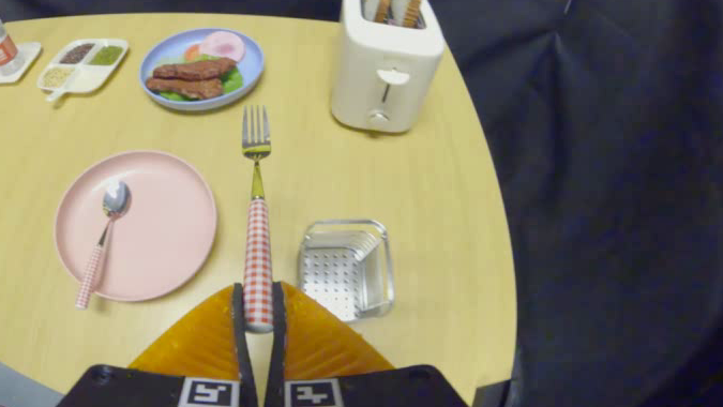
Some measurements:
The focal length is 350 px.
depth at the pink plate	14 inches
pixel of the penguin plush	Not visible
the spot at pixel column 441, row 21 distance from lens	28 inches
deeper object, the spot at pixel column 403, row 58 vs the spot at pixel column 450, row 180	The spot at pixel column 450, row 180
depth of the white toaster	14 inches
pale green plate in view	No
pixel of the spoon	column 103, row 240
